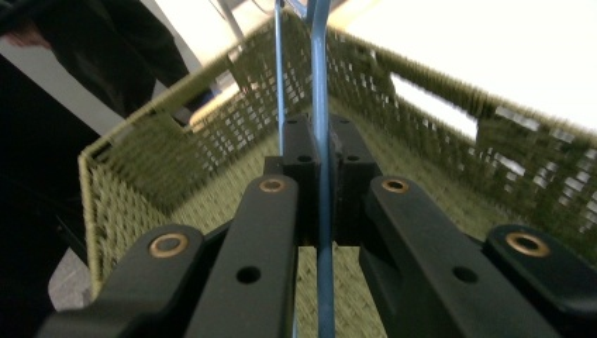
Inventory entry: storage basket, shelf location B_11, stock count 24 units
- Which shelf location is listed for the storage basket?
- The listed shelf location is B_11.
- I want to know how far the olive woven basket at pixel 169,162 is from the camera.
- 34.3 cm
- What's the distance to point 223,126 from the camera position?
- 35.7 cm
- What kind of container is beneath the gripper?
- A woven basket
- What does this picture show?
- A black gripper holds a thin blue plastic item, which looks like a hanger, above an olive woven basket, with a person's dark-clothed legs in the background.
